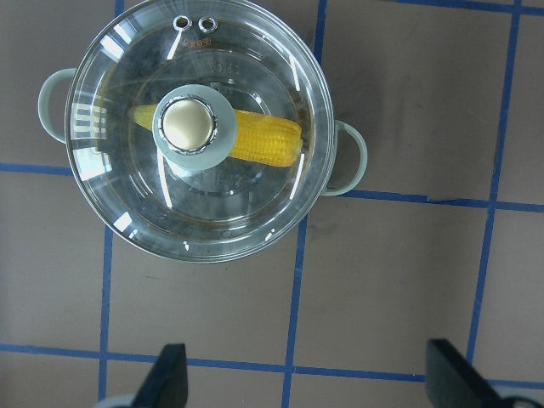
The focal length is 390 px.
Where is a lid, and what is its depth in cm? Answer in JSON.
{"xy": [201, 144], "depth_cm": 29.4}
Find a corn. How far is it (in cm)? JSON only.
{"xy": [269, 140], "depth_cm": 39.1}
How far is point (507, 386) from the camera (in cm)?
52.3
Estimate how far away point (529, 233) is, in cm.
50.2
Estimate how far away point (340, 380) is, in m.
0.521
